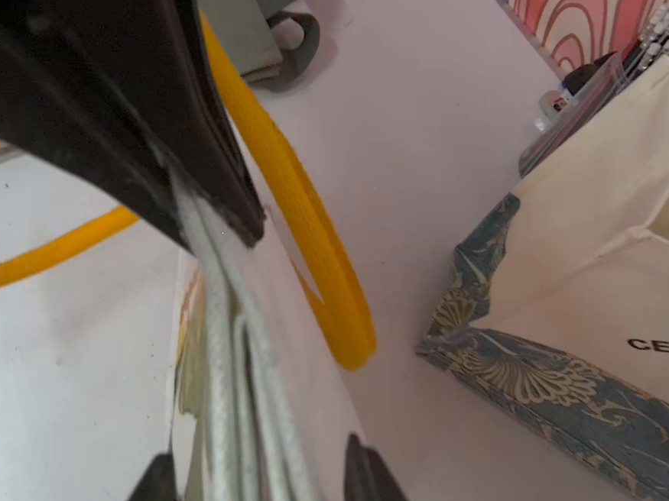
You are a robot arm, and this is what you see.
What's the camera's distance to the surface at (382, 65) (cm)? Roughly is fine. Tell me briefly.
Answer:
The surface at (382, 65) is at a depth of 58 centimeters.
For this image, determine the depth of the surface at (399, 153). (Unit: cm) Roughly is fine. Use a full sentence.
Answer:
The surface at (399, 153) lies at roughly 54 centimeters from the camera.
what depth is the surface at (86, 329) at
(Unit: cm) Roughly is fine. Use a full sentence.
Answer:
The z-distance from the camera to the surface at (86, 329) is 40 centimeters.
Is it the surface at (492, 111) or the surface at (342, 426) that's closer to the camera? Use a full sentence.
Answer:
The surface at (492, 111) and the surface at (342, 426) differ in depth, and the closer of them is the surface at (342, 426).
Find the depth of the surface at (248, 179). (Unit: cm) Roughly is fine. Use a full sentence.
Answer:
The surface at (248, 179) has a depth from the camera of 11 centimeters.
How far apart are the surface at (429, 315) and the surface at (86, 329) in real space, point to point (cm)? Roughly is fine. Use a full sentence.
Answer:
Measured point to point, the surface at (429, 315) and the surface at (86, 329) are 29 centimeters apart.
